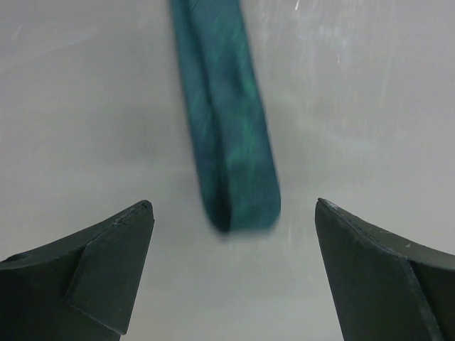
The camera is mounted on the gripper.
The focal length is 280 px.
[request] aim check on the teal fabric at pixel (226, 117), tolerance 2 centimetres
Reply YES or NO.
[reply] YES.
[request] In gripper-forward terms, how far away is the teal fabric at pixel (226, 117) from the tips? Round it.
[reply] Looks like 6 centimetres.
